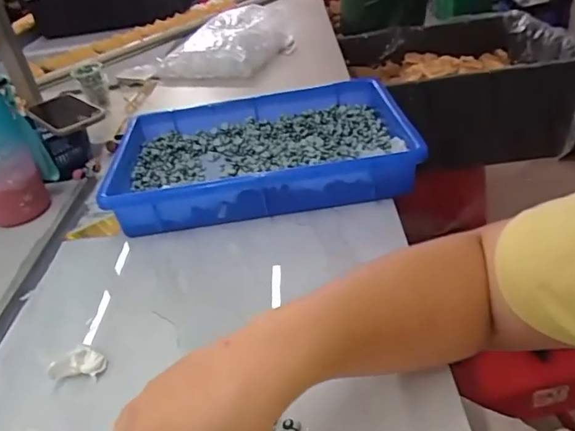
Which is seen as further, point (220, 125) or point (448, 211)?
point (448, 211)

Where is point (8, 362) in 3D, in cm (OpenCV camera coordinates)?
(-25.8, 13.6, 44.6)

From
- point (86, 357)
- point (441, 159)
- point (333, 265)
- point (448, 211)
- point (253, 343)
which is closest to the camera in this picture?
point (253, 343)

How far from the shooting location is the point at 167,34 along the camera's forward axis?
51.96 inches

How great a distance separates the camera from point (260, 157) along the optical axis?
668 mm

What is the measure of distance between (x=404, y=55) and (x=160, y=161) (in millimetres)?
959

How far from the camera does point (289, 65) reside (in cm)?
110.6

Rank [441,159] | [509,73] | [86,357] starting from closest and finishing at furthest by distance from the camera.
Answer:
[86,357] → [509,73] → [441,159]

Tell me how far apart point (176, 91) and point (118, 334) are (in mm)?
689

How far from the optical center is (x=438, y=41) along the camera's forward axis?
1396 mm

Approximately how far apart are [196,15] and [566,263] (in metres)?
1.332

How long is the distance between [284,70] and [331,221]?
25.15 inches

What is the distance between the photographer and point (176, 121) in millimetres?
733

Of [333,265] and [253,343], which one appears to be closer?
[253,343]

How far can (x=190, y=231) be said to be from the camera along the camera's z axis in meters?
0.567

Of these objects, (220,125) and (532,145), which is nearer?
(220,125)

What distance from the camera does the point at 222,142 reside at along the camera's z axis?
2.374ft

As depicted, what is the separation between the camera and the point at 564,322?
30.3cm

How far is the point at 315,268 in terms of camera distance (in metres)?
0.512

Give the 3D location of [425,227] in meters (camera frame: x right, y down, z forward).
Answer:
(0.370, 0.032, 1.336)

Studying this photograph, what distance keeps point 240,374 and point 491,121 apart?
3.454ft

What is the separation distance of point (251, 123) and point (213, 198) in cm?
22.2

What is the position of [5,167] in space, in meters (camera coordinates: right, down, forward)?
(-0.341, -0.058, 0.583)
